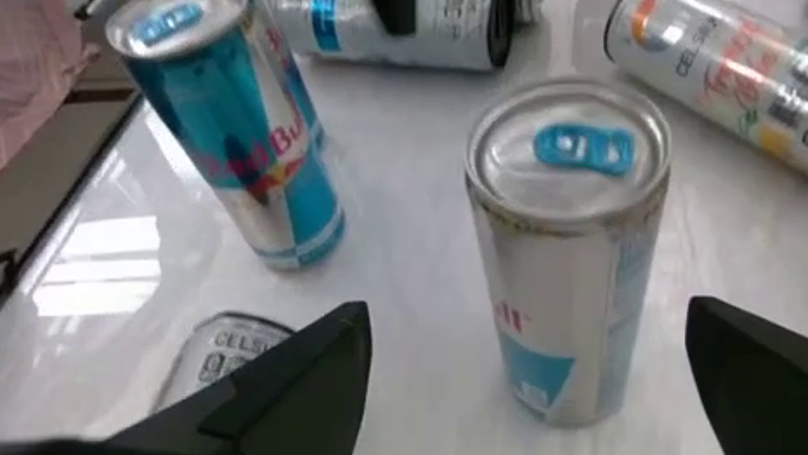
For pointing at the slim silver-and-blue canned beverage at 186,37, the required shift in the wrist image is up.
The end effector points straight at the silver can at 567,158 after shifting 1.3cm to the right and 2.4cm up.
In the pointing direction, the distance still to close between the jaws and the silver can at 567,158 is 4.3cm.
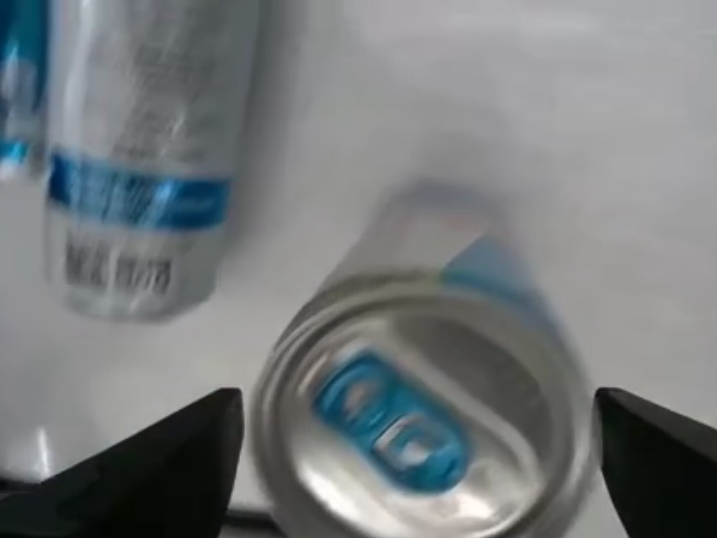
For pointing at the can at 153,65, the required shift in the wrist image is up.
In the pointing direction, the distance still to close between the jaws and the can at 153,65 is 6.3cm.
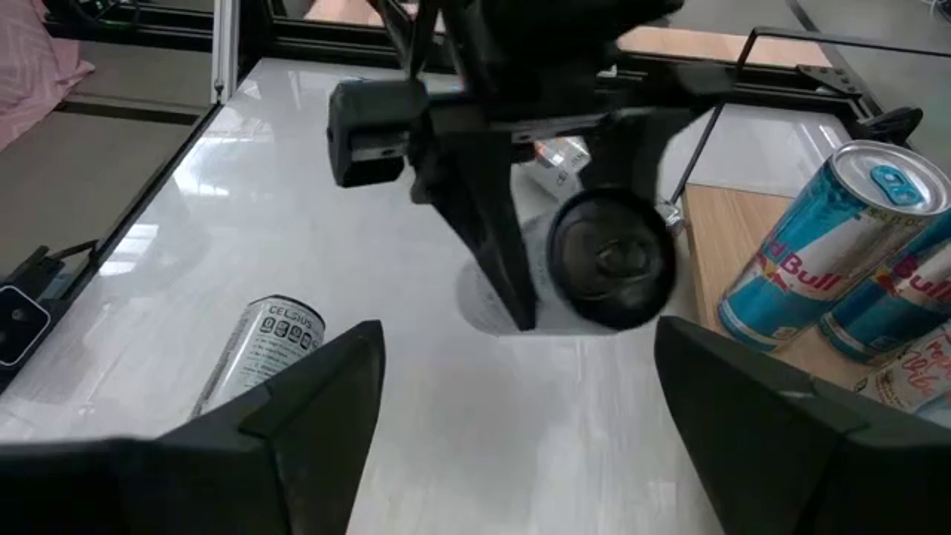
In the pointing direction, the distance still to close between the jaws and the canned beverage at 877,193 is 12.4cm.
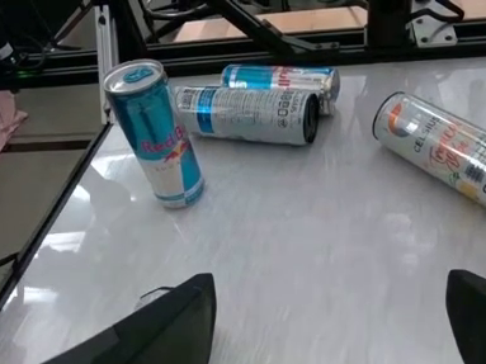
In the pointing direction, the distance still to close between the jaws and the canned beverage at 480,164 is 24.0cm.
